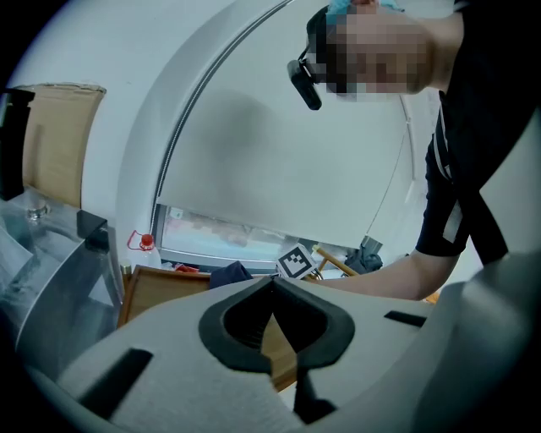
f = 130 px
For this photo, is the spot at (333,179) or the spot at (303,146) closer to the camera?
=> Should be the spot at (303,146).
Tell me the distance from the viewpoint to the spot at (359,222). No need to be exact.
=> I'd say 1.04 m.
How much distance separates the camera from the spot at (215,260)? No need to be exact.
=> Maybe 0.67 m.
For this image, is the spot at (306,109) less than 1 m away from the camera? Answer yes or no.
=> yes
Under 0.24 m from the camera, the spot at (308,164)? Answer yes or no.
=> no
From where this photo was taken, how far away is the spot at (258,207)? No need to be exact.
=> The camera is 0.51 m from the spot at (258,207).
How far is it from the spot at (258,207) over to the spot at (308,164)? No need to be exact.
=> My estimate is 0.30 m.
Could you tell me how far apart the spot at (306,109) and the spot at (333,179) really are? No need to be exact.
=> ~0.39 m
